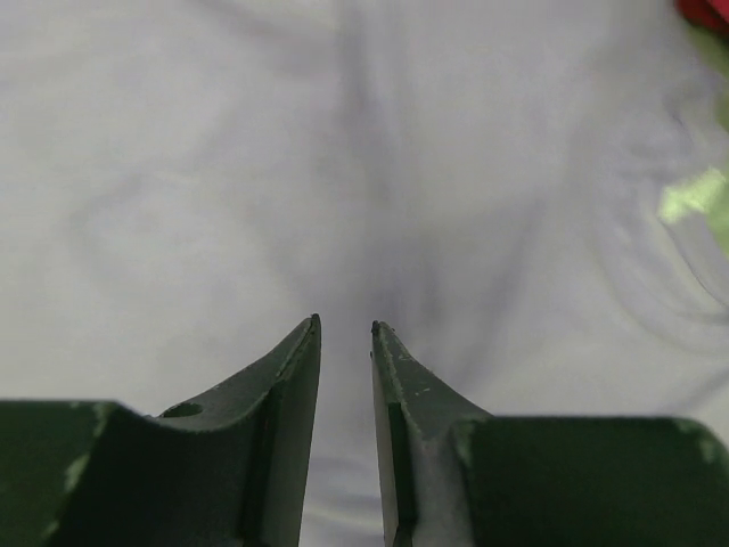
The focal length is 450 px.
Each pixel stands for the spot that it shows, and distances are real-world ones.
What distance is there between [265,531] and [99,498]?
0.052m

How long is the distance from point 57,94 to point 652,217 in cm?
32.5

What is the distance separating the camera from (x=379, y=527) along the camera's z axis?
0.228 meters

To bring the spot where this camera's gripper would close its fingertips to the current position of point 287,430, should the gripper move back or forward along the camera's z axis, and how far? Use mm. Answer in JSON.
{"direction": "back", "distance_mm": 58}

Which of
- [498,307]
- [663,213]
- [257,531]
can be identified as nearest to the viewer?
[257,531]

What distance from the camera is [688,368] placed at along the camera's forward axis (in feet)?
0.901

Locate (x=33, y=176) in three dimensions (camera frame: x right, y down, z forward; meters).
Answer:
(-0.146, -0.045, 0.196)

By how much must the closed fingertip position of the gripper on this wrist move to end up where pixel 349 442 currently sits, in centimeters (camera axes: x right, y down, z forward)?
(-0.1, 6.6, 7.6)

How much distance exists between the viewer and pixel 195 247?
8.28 inches

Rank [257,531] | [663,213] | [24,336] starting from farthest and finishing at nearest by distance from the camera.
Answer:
[663,213]
[24,336]
[257,531]

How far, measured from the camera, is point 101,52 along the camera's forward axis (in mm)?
202

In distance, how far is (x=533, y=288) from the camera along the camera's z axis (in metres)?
0.250

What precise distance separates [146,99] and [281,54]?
0.068 meters

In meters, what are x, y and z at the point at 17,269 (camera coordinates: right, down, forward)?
(-0.152, -0.003, 0.194)

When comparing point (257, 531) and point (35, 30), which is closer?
point (257, 531)

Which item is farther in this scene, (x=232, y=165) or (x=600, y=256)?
(x=600, y=256)

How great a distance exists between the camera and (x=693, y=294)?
0.276 m

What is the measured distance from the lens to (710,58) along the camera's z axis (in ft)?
0.917

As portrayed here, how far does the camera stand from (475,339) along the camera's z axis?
0.242 m

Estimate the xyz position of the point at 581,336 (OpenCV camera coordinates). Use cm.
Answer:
(12.7, 3.5, 25.7)

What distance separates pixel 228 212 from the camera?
21.4cm

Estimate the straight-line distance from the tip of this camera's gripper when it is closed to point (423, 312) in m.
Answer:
0.094

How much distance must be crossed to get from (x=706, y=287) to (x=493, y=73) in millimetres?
190

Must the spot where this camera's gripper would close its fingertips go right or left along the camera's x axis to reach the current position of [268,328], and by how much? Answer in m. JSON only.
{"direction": "left", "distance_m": 0.040}

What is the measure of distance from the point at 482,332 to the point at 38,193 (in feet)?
0.739

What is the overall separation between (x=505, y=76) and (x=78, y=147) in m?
0.221
